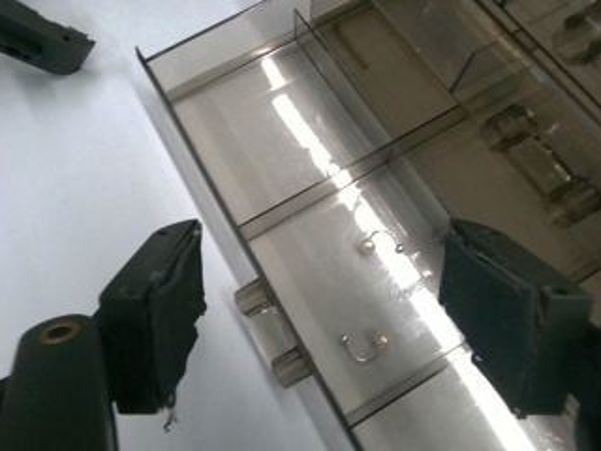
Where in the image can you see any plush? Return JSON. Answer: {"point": null}
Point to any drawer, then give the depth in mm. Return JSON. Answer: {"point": [314, 177], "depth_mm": 165}
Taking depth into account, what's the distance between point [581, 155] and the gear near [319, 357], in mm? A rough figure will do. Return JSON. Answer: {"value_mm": null}
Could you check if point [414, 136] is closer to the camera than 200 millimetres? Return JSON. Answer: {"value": true}
